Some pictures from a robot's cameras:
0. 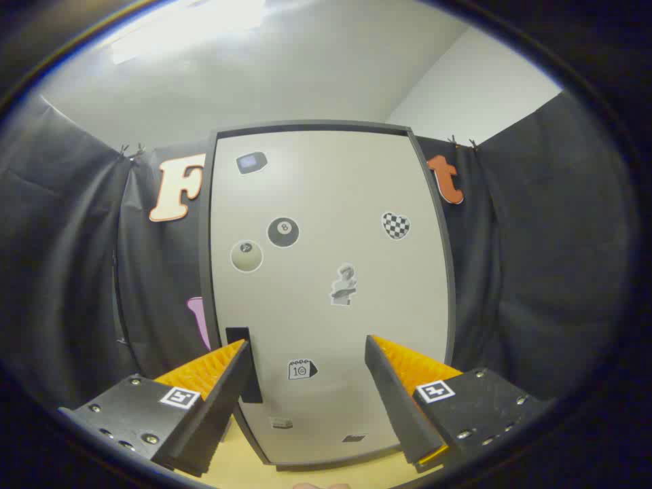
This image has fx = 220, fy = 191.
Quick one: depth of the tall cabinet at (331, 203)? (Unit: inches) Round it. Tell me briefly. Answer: Depth: 12 inches.
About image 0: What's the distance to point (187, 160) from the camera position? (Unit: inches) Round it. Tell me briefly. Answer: It's roughly 29 inches from the lens.
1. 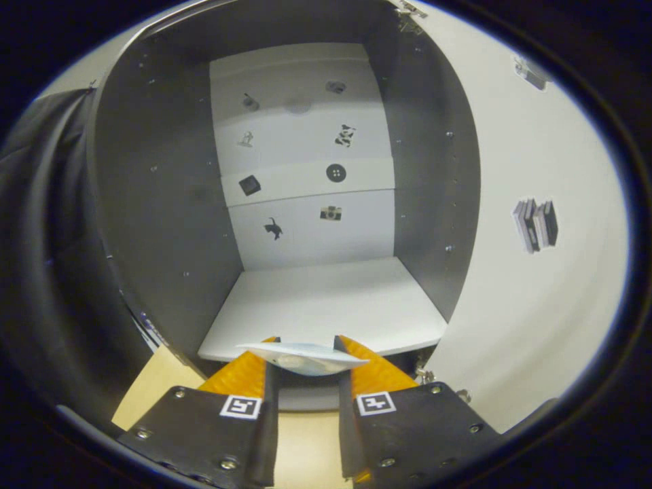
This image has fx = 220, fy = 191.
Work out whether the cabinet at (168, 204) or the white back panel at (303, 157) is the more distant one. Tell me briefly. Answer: Farther: the white back panel
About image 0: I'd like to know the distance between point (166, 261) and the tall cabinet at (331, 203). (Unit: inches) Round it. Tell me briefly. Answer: About 27 inches apart.
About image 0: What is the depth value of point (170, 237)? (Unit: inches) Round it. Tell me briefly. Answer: Looks like 27 inches.
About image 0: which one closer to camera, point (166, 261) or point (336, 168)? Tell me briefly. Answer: Point (336, 168), by the look of it.
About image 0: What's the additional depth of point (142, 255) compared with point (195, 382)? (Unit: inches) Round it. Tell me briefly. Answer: I'd say 22 inches.
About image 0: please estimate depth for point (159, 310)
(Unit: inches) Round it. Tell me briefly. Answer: The depth is 24 inches.
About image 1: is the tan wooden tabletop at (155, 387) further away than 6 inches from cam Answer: Yes.
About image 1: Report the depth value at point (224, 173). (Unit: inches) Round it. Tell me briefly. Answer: Its depth is about 16 inches.
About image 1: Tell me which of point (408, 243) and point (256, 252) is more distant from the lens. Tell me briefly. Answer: Point (256, 252) is further away.
